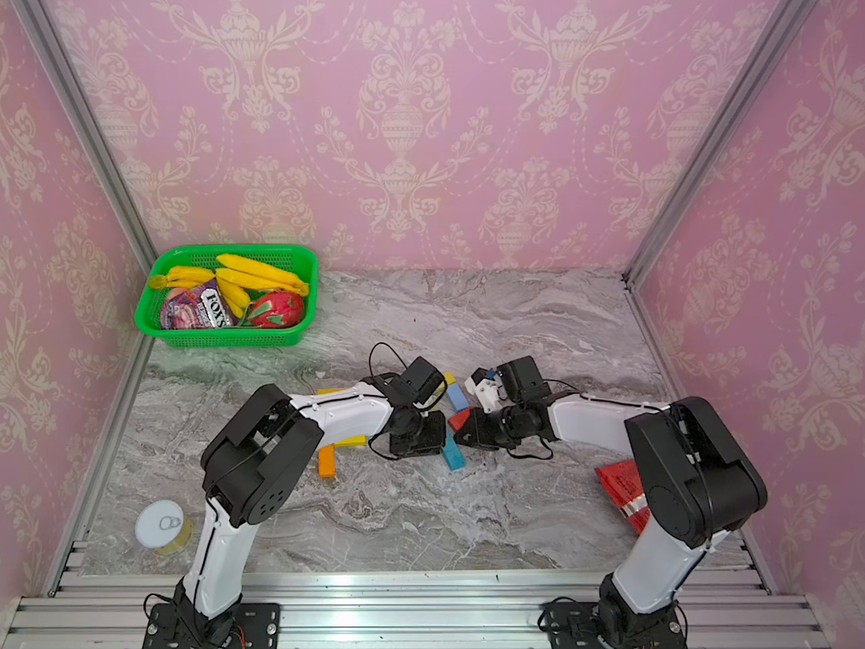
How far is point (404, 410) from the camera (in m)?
0.721
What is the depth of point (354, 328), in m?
1.132
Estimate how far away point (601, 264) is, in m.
1.246
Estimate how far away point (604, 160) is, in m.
1.014
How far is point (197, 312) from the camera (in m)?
1.070
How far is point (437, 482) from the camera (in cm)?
90.2
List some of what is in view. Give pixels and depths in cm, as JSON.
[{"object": "yellow banana bunch", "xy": [234, 276], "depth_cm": 110.4}, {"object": "green plastic basket", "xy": [194, 295], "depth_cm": 107.2}, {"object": "aluminium mounting rail", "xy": [480, 641], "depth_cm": 74.7}, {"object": "purple snack packet", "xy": [203, 306], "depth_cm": 107.1}, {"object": "red dragon fruit toy", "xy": [268, 310], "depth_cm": 105.3}]
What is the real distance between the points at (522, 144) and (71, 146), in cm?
86.0
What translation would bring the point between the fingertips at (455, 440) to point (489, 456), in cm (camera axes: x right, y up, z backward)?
6.3, -2.8, 1.5
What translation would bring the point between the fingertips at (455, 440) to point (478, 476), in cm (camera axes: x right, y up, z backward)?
3.6, -5.7, 3.8
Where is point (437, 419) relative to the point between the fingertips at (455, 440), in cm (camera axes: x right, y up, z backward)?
-4.6, 5.6, 8.7
